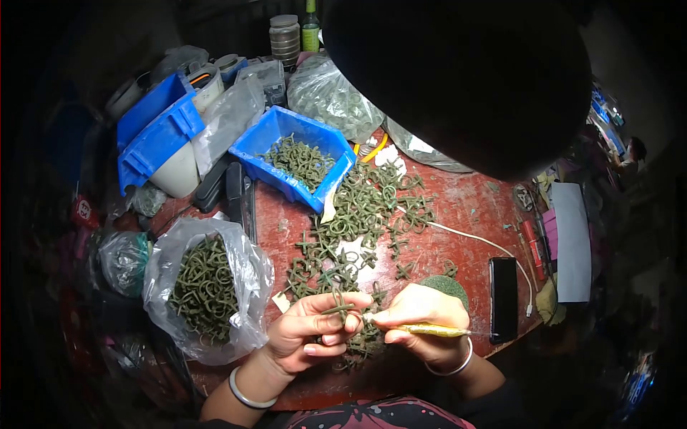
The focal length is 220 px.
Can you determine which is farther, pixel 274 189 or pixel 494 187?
pixel 494 187

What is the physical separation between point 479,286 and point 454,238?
10.4 cm

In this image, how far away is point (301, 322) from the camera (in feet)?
0.64

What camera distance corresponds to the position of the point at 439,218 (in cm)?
38.0

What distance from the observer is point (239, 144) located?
30.0 cm

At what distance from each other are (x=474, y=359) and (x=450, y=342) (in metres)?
0.10

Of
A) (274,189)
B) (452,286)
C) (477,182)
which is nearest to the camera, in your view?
(452,286)

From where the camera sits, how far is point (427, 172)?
16.20 inches

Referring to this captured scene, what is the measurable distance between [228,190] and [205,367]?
29.8 centimetres

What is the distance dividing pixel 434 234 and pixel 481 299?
152 millimetres

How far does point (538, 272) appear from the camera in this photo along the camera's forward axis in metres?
0.36

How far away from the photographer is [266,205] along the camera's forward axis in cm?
35.2

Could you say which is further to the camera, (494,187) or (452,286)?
(494,187)

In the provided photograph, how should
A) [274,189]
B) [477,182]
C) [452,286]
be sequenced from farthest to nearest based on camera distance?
[477,182]
[274,189]
[452,286]

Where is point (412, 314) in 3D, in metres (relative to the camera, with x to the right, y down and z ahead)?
(0.050, 0.076, 0.172)

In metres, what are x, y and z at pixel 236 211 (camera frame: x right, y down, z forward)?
(-0.175, -0.019, 0.295)

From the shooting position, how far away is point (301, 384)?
26.4 centimetres

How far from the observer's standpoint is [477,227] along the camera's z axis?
386 millimetres

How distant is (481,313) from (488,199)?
0.783ft

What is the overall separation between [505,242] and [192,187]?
0.64 metres

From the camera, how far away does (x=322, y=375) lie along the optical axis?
0.893 ft

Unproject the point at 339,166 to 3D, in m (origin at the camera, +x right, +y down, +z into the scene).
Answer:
(-0.023, -0.094, 0.347)
